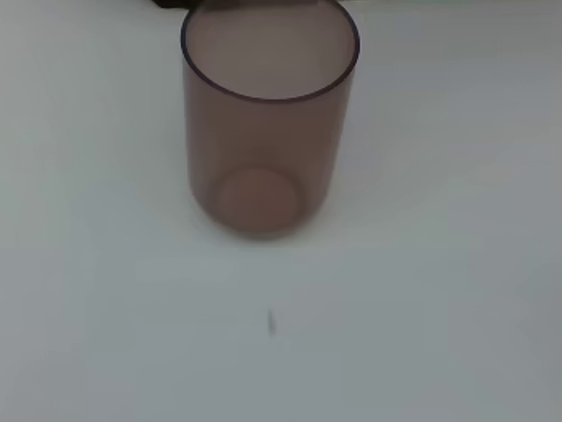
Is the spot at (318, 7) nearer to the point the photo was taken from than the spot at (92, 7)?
Yes
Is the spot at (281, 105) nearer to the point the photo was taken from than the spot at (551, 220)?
Yes
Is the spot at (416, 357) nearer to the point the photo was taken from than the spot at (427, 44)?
Yes
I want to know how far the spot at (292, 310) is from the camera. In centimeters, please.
41.3 centimeters
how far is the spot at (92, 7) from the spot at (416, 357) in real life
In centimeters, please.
25.5 centimeters
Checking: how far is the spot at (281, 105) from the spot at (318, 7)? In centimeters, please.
5.7 centimeters
